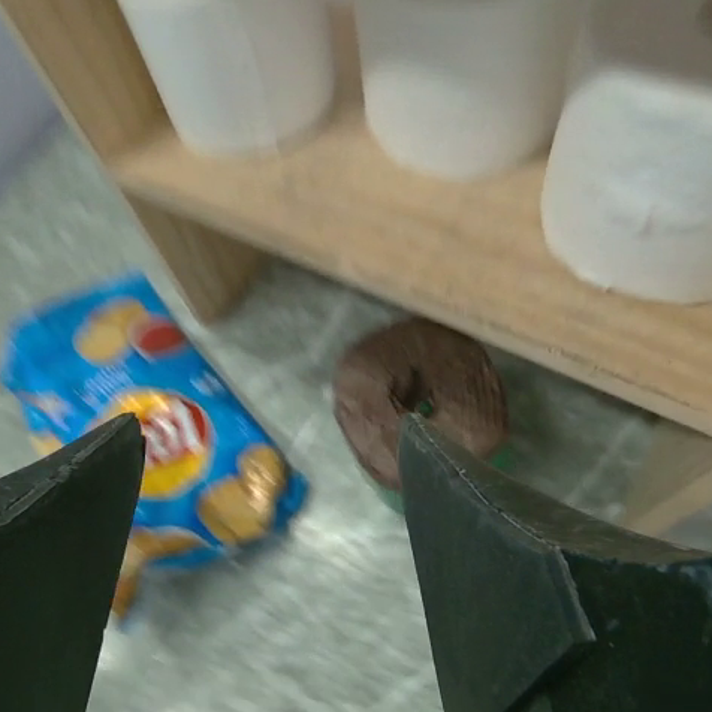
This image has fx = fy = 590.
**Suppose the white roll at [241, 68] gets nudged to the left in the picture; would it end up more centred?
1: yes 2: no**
2: no

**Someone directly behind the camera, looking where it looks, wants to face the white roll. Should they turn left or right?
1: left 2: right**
1: left

